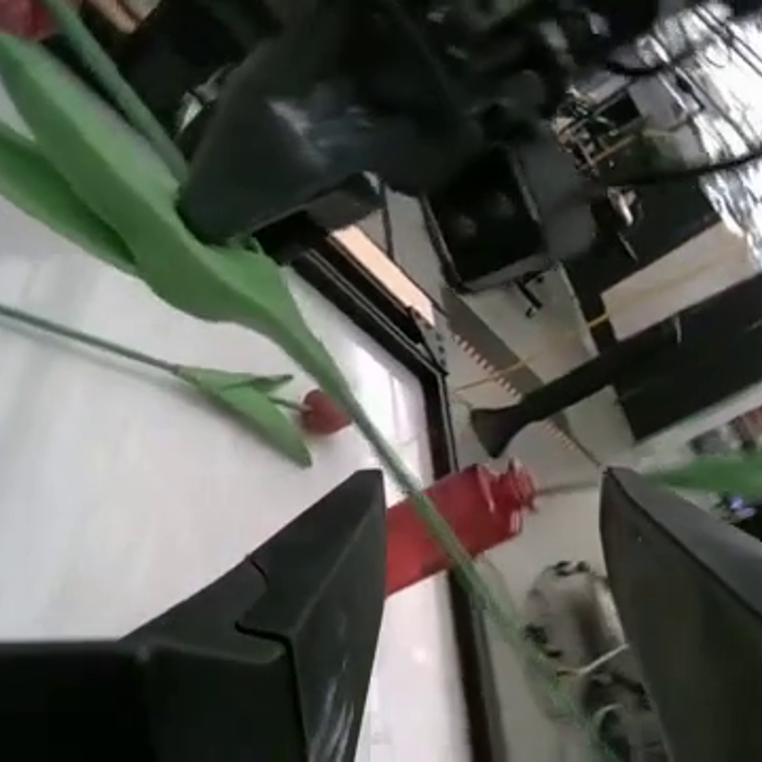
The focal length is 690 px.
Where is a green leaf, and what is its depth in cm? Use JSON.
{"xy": [20, 187], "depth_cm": 15.0}
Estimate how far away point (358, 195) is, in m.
0.215
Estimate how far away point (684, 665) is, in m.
0.078
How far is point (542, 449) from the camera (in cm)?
387.4
